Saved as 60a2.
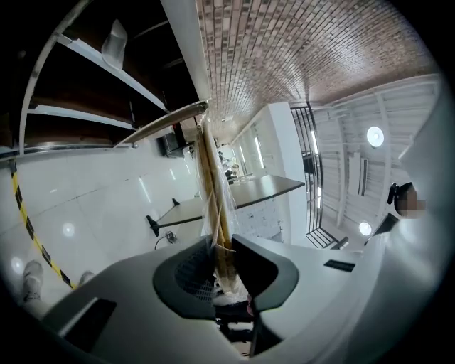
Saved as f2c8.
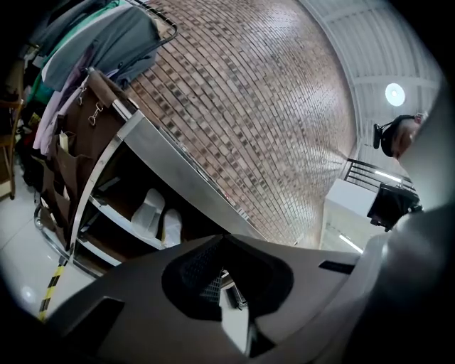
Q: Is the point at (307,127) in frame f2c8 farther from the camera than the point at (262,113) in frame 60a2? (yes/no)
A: No
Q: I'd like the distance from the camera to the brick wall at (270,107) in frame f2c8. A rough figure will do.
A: 0.8 meters
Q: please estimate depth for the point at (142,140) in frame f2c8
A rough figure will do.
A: 0.2 meters
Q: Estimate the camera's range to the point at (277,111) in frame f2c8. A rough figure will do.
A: 0.8 meters
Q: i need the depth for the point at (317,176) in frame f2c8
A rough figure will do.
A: 1.4 meters
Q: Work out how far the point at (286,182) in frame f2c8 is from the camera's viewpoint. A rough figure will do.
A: 1.1 meters
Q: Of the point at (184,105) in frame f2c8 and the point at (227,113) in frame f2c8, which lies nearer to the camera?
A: The point at (184,105) in frame f2c8
